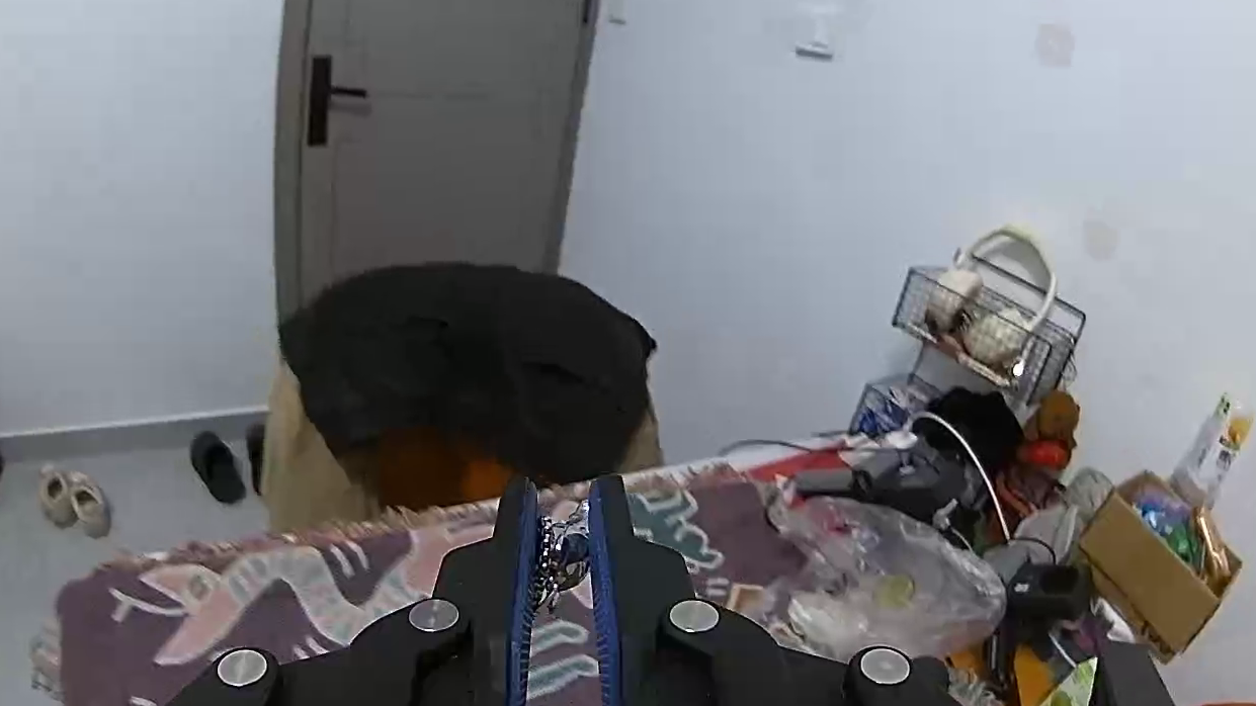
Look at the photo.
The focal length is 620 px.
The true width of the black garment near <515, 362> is 23 cm.
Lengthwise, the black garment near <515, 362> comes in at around 48 cm.
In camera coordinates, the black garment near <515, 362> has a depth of 79 cm.
